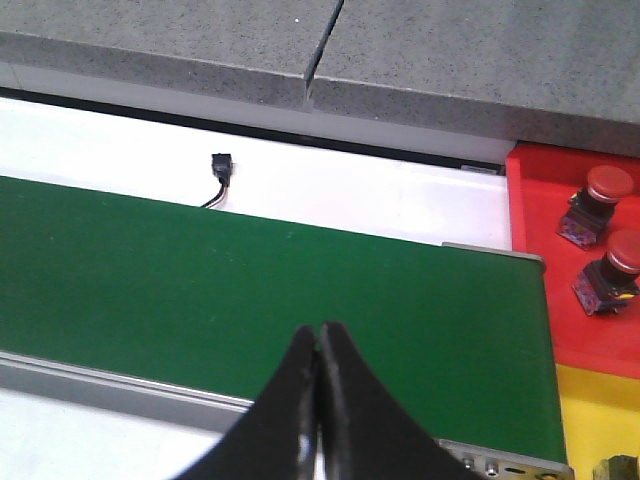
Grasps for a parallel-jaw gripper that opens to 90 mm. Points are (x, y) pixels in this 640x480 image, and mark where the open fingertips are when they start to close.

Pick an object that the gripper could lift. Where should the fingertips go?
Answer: [[564, 189], [628, 219]]

